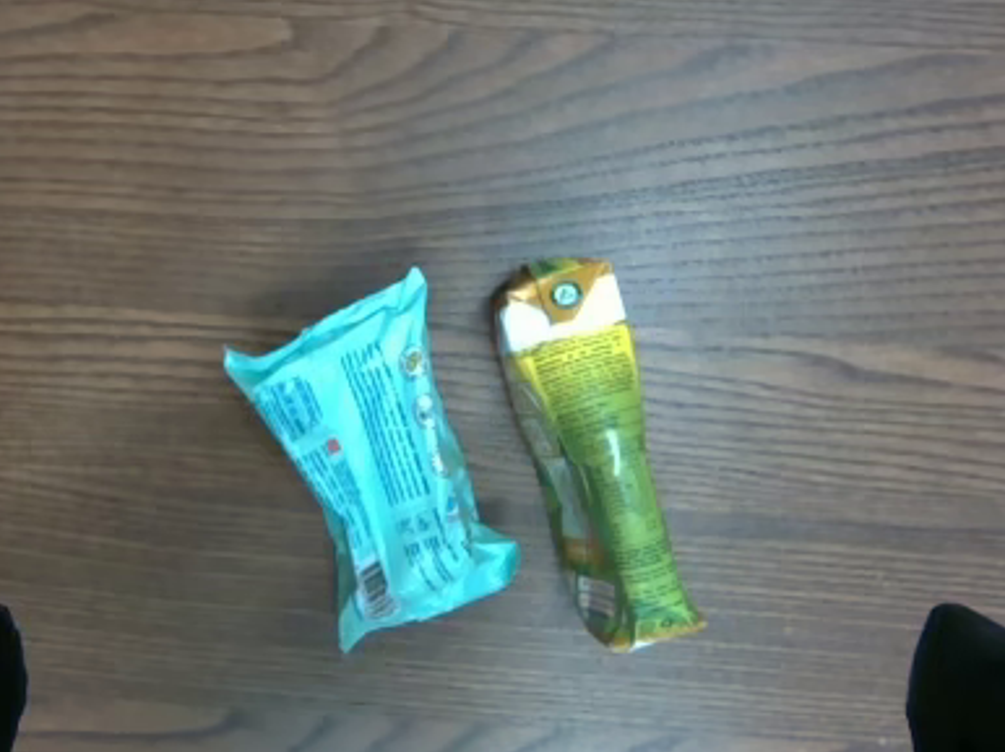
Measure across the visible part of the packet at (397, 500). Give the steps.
True size ≈ 11.9 cm
Edge pixels: (323, 321), (444, 612)
Size in the image = √((444 − 323)² + (612 − 321)²) = 315 px
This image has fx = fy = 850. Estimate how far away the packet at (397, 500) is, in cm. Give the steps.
Depth = focal length × true size ÷ size in the image = 850 × 11.9 ÷ 315 = 32.1 cm
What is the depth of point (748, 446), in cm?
34.3
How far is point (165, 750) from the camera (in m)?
0.35
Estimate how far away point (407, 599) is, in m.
0.32
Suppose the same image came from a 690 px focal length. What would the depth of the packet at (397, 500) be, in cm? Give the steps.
Depth = focal length × true size ÷ size in the image = 690 × 11.9 ÷ 315 = 26.1 cm
